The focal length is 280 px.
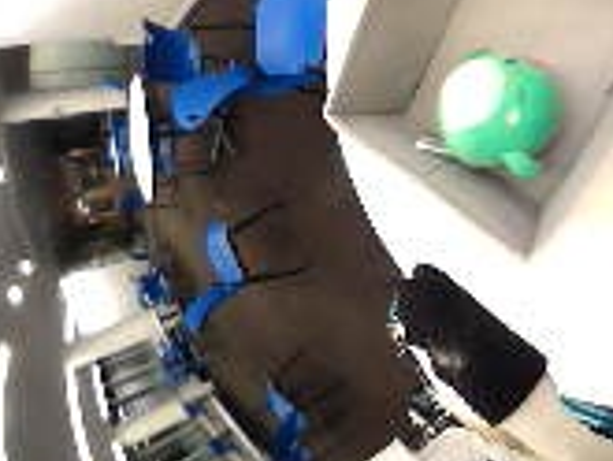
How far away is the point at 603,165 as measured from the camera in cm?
10.0

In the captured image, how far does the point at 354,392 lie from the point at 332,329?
655mm

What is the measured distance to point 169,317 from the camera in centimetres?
534.1

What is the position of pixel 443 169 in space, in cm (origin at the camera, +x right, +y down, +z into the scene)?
(12.8, -5.5, 23.6)

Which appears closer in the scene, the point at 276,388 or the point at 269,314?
the point at 276,388

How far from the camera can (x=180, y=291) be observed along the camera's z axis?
5.523 metres

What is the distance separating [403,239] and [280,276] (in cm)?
158.2

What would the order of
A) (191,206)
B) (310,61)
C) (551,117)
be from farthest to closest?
(191,206) → (310,61) → (551,117)

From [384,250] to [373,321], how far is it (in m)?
0.541

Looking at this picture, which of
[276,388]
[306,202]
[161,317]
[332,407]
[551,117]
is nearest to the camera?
[551,117]

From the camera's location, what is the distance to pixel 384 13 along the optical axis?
0.202 m

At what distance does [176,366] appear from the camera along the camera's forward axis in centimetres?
623.3

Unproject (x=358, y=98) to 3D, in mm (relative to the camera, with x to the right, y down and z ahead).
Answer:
(51, -138, 268)

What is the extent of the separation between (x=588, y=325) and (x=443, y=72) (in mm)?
393

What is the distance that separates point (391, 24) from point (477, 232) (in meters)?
0.215

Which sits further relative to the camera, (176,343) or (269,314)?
(176,343)

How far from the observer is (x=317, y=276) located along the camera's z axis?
6.710 ft

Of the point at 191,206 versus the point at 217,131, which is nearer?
the point at 217,131

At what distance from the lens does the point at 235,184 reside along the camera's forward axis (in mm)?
2557

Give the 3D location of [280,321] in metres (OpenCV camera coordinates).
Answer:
(-0.264, 0.859, 2.688)

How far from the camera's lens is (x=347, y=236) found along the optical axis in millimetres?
1705

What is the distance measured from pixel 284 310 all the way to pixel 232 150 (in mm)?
1458

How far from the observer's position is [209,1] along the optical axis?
2.385 m
